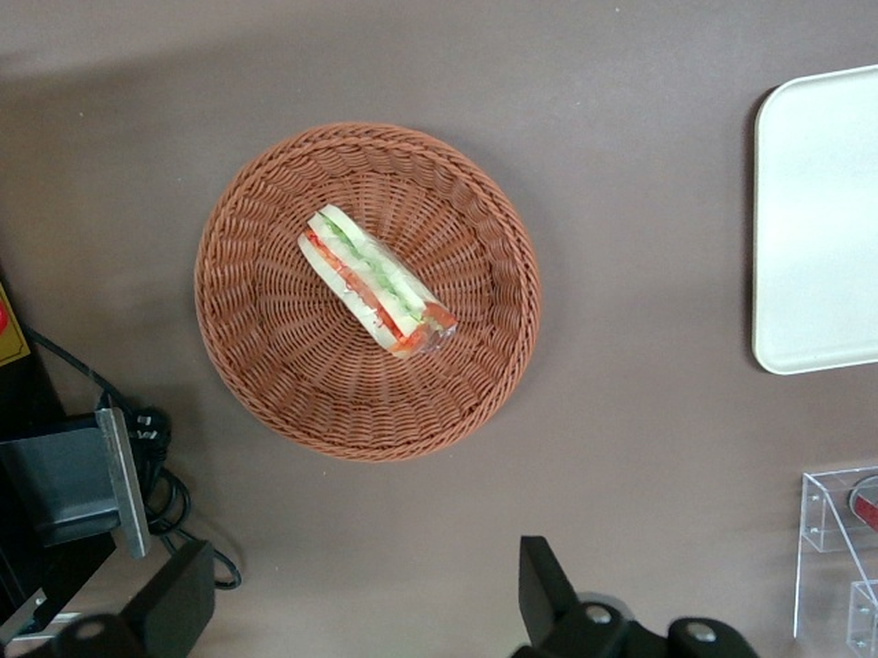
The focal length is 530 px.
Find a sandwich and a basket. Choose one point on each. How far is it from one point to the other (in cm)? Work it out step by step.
Sandwich: at (401, 314), depth ≈ 37.8 cm
Basket: at (288, 348), depth ≈ 50.1 cm
Difference in the image plane ≈ 11.9 cm
Depth difference = 50.1 − 37.8 = 12.3 cm
Total distance = √(difference in the image plane² + depth difference²) = √(11.9² + 12.3²) = 17.1 cm
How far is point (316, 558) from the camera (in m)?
0.58
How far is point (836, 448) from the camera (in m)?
0.54
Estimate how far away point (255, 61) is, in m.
0.44
